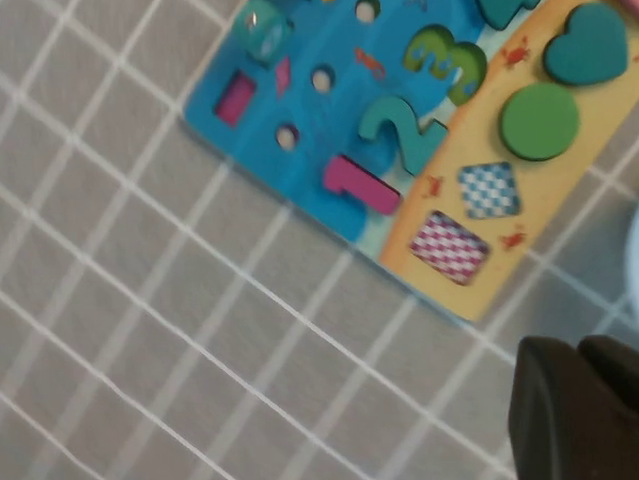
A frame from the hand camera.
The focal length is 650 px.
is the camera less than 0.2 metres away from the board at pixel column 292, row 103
no
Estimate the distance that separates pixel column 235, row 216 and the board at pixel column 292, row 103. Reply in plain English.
approx 0.064 metres
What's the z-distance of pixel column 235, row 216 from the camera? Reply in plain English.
Depth: 0.332 metres.
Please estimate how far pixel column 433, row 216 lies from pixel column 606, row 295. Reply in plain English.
The distance is about 0.083 metres.
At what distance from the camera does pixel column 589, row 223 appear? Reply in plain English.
Estimated at 0.292 metres.
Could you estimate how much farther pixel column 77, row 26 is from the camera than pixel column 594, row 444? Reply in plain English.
Roughly 0.252 metres farther from the camera.
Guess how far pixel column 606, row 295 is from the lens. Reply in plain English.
Approximately 0.288 metres.
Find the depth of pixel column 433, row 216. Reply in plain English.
It's about 0.306 metres away.
